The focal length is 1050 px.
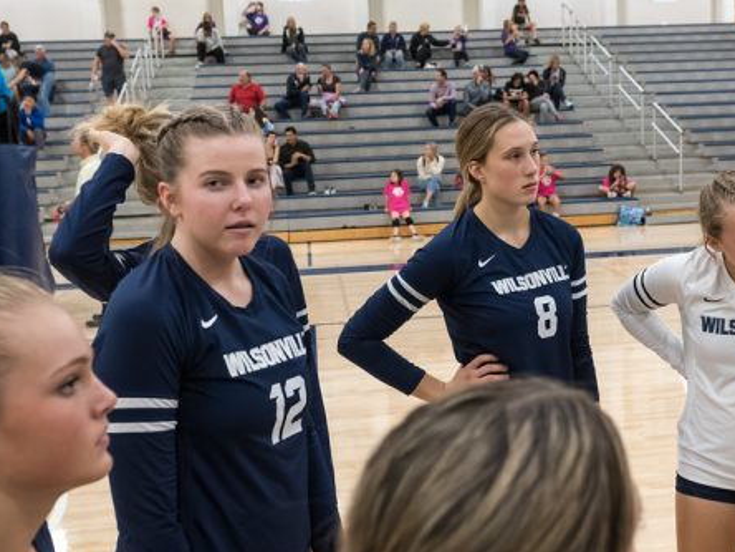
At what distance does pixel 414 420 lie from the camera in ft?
4.13

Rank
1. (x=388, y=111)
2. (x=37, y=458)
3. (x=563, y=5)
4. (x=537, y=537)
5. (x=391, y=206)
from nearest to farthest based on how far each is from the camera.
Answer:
(x=537, y=537) → (x=37, y=458) → (x=391, y=206) → (x=388, y=111) → (x=563, y=5)

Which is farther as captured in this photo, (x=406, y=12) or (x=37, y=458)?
(x=406, y=12)

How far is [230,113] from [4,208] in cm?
633

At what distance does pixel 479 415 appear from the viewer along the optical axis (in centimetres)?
120

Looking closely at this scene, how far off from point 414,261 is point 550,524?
8.32 feet

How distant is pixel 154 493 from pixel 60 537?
365cm

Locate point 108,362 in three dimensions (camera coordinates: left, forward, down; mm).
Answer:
(530, 2282, 180)

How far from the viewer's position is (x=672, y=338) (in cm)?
378

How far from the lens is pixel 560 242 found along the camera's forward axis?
3601mm

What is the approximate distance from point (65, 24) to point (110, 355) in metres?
26.3

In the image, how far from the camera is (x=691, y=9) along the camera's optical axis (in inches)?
1083

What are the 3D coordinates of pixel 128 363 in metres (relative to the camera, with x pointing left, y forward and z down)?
(0.49, 2.26, 0.18)

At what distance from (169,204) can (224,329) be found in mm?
396

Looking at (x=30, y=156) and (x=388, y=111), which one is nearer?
(x=30, y=156)

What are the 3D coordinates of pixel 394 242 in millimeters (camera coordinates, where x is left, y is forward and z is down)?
(-460, 17184, -533)

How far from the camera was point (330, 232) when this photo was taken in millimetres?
18493

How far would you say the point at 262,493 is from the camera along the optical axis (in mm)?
2458

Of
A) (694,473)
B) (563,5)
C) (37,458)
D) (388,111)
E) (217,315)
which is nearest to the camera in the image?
(37,458)

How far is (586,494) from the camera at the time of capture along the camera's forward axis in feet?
3.74

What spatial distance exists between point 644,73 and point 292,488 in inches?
910

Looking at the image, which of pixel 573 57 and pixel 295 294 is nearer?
pixel 295 294

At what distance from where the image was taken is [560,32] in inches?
1048
